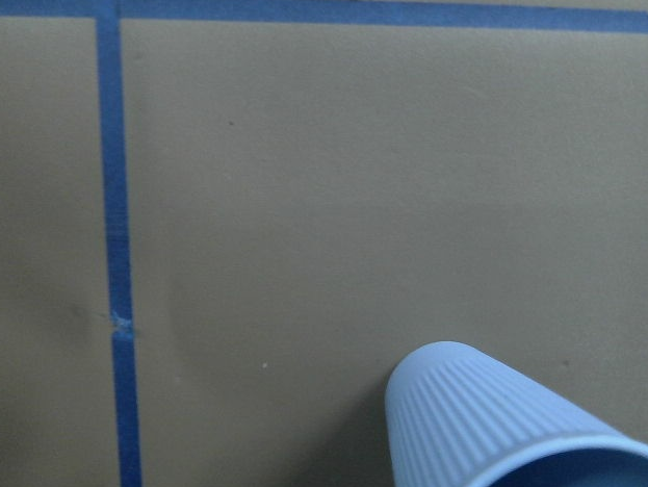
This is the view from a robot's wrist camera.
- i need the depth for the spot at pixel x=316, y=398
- 22.6 cm
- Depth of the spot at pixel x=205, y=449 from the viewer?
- 22.5 cm
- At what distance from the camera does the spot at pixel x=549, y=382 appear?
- 23.4 cm
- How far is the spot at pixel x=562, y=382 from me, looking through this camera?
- 23.5 cm
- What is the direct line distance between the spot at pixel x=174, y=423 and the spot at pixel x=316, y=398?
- 6.6 cm
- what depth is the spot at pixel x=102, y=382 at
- 21.7 cm
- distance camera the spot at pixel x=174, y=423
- 22.2 cm
